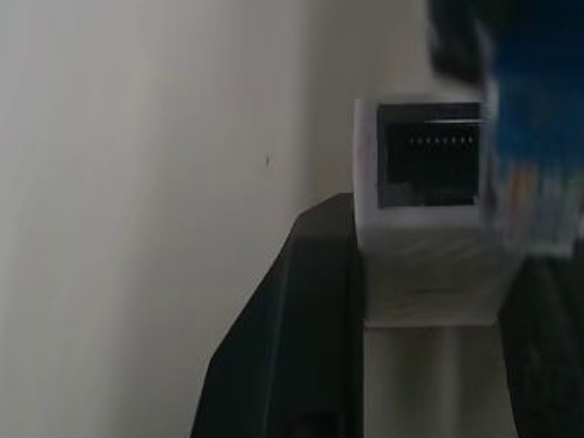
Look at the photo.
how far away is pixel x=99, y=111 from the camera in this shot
Depth: 12.2 centimetres.
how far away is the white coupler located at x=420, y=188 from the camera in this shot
Depth: 7.3 centimetres.
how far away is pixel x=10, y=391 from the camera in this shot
Depth: 10.8 centimetres.
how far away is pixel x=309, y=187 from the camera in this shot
Depth: 11.1 centimetres.
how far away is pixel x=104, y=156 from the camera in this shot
Depth: 11.9 centimetres.
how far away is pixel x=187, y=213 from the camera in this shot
Depth: 11.3 centimetres.
